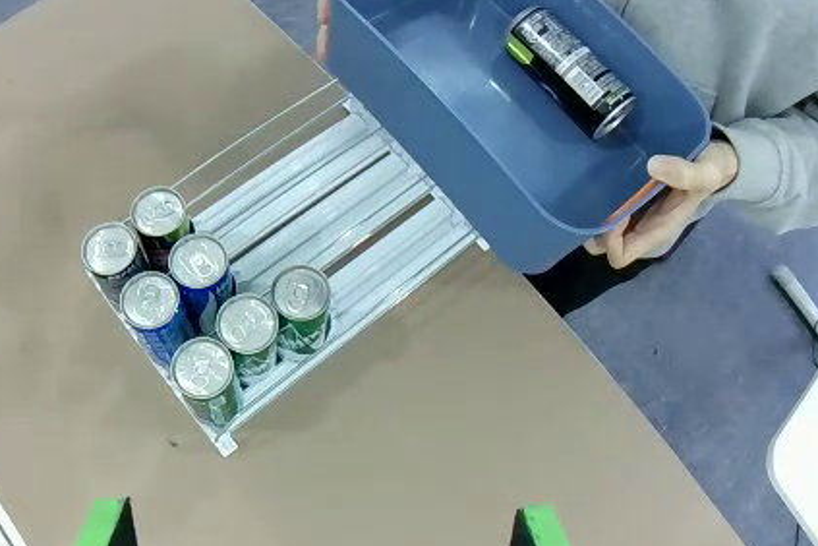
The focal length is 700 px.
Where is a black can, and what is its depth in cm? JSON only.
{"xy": [563, 64], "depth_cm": 50.8}
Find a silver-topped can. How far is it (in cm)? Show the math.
Location: (244, 318)
Opposite edges: (228, 347), (277, 323)
Apparent span = sqrt((277 - 228)^2 + (347 - 323)^2) = 55 px
Physical span ≈ 4.5 cm
Distance = focal length * physical span / apparent span = 700 * 4.5 / 55 = 57.3 cm
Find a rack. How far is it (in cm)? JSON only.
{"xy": [331, 196], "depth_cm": 76.8}
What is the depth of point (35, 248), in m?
0.745
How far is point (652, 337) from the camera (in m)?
1.698
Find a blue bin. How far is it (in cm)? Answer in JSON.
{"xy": [424, 8], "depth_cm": 58.3}
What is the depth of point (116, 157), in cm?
78.3
